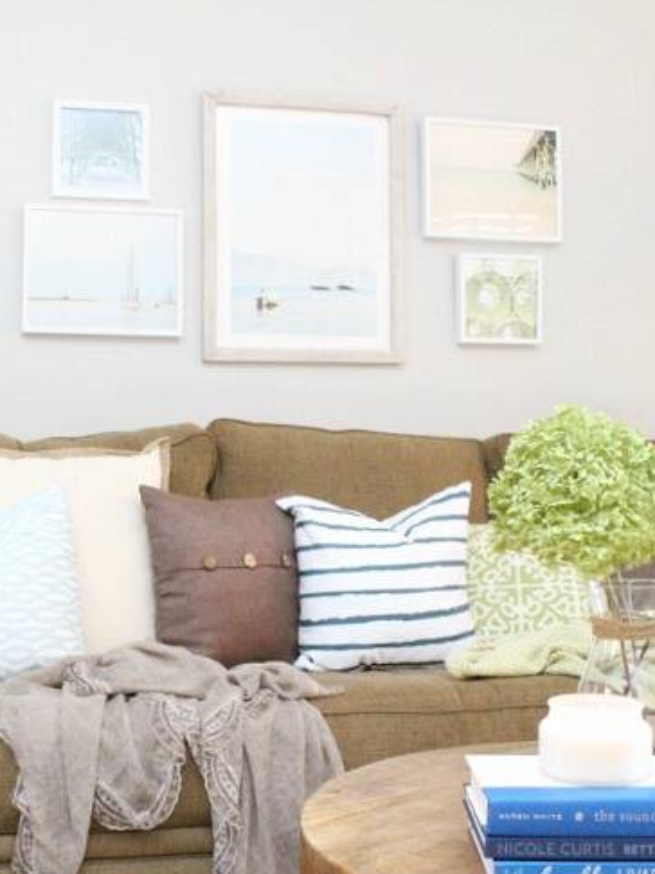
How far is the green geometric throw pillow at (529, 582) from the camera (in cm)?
253.5
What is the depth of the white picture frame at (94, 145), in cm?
304.1
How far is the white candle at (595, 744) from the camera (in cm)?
106.3
